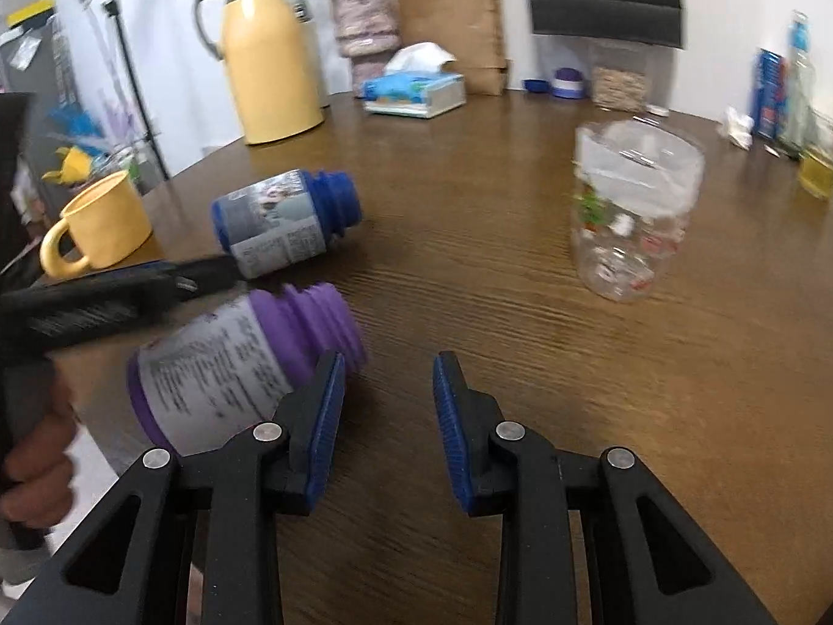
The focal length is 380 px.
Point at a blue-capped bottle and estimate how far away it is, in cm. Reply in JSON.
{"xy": [273, 224], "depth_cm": 23.0}
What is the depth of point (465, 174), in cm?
35.5
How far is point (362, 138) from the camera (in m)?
0.49
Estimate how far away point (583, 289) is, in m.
0.21
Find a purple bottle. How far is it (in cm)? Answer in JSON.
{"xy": [215, 378], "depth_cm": 12.1}
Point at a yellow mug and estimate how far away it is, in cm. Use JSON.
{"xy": [107, 221], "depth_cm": 31.0}
